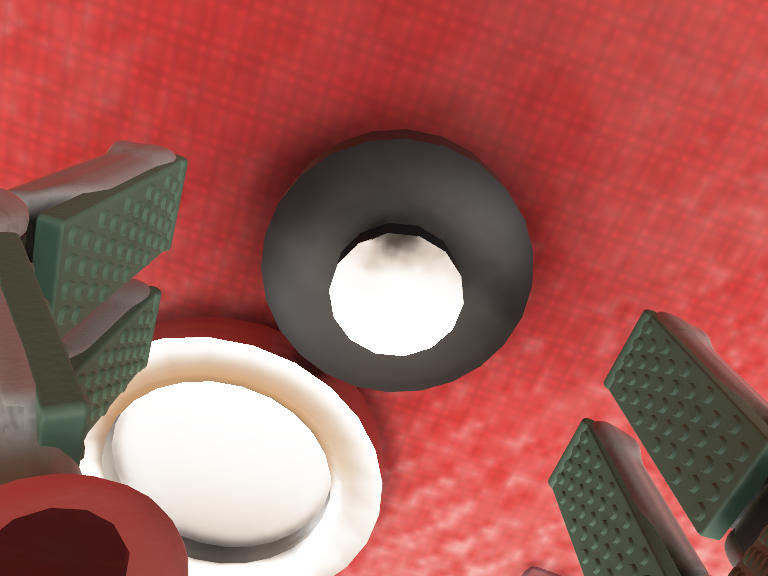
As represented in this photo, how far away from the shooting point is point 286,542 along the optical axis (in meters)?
0.202

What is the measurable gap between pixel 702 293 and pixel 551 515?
8.9 cm

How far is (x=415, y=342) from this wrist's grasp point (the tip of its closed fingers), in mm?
19

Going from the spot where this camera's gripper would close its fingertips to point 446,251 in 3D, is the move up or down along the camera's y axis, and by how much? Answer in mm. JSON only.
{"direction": "up", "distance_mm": 22}

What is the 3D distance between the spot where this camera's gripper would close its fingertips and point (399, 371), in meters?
0.032

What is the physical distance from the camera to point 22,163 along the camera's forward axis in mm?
159

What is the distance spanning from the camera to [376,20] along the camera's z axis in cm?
14.4

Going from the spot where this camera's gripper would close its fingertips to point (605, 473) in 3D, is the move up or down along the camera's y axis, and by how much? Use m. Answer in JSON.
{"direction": "down", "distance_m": 0.026}

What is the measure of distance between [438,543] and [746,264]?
0.437 ft

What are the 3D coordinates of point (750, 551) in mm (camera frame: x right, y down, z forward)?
(51, 36, 82)

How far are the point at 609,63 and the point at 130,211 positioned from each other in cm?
11.7

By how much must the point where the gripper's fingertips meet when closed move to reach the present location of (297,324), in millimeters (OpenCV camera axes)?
(-23, -4, 25)

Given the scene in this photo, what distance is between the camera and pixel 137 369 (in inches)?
5.16

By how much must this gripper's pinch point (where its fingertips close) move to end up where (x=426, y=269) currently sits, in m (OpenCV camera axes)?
(0.009, -0.017, 0.010)

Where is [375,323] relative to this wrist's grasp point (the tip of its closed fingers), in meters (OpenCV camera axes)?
(-0.003, -0.004, 0.016)

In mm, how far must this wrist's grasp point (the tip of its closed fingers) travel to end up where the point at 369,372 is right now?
32

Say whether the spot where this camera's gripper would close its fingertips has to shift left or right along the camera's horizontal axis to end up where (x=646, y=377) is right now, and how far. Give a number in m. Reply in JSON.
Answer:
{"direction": "right", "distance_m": 0.052}

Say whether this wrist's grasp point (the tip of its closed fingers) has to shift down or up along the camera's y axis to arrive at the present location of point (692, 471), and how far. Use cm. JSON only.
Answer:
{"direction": "down", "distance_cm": 1.8}

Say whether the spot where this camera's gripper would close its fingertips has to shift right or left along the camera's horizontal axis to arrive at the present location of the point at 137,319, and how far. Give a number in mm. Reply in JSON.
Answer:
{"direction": "left", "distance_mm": 51}

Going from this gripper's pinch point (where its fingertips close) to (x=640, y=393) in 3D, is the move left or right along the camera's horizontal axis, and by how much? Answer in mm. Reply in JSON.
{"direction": "right", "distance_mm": 52}
